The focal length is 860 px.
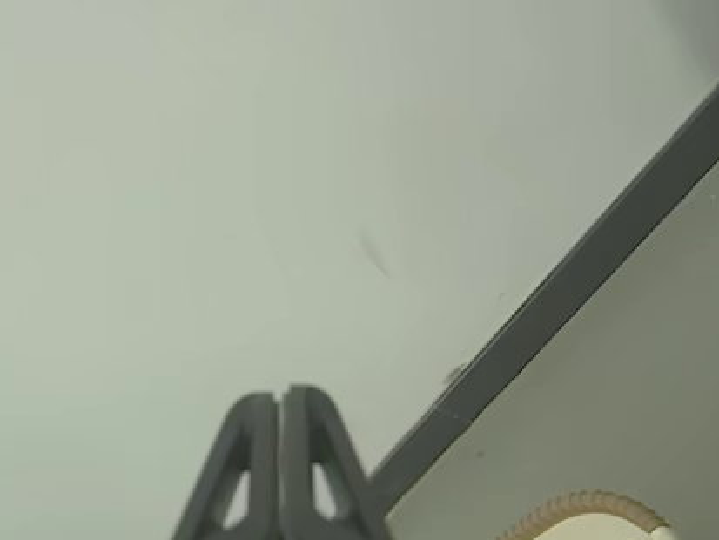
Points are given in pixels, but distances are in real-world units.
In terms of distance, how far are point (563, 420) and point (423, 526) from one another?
0.558 feet

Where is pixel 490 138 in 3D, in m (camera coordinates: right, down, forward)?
(0.090, -0.090, 0.637)

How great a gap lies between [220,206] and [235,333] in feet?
0.383

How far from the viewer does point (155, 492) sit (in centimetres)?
75.9

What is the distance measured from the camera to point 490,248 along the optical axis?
693mm

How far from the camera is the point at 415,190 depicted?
2.120ft

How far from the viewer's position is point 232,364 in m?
0.699

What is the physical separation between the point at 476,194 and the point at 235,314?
7.90 inches

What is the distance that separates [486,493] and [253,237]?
0.296m

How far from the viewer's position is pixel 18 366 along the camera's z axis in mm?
650

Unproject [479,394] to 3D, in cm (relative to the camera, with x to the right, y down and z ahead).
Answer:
(10.7, 11.1, 77.6)

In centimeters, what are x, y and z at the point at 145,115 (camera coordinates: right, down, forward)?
(-13.8, -10.1, 56.3)

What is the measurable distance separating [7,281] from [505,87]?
14.74 inches

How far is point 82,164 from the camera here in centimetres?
57.1

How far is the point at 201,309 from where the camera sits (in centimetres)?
65.9

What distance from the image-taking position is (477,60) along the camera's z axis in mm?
600

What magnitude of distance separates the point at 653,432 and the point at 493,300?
6.50 inches

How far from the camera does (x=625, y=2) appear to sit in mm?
603
